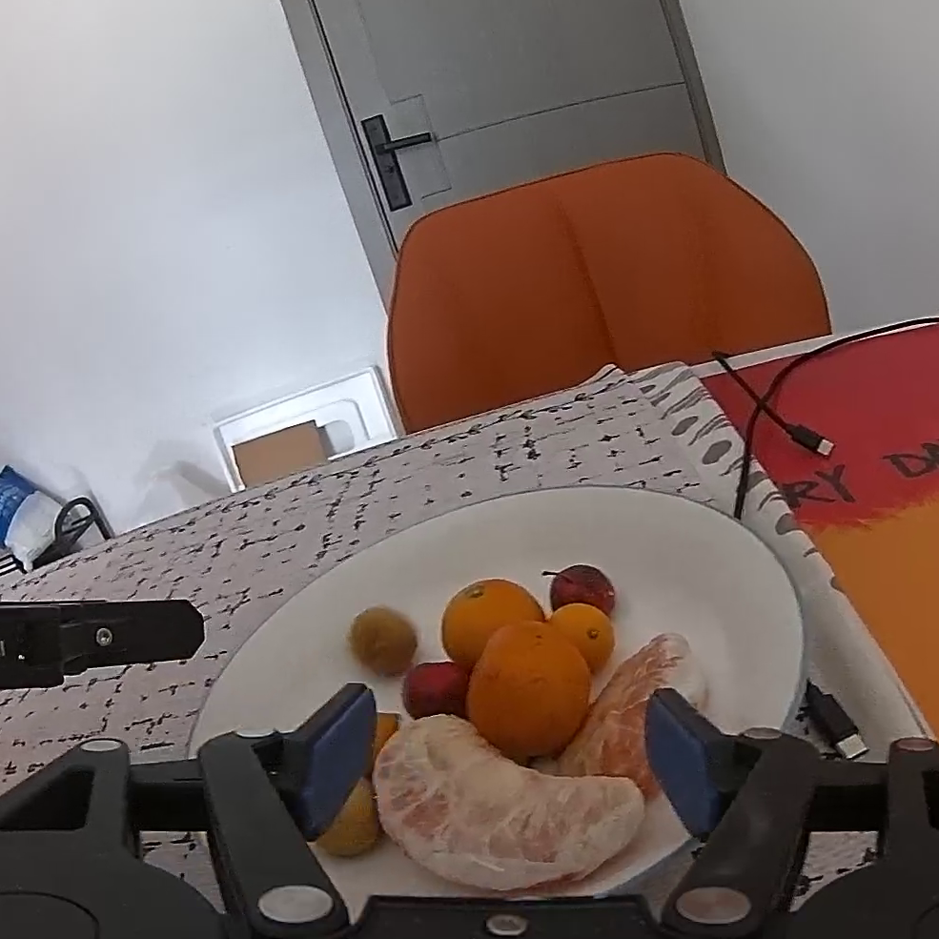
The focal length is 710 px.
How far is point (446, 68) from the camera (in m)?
1.397
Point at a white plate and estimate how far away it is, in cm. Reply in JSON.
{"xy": [725, 530], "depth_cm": 24.3}
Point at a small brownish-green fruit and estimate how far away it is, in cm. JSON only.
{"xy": [382, 640], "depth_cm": 26.9}
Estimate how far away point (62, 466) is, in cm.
179.8
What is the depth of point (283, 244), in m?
1.580
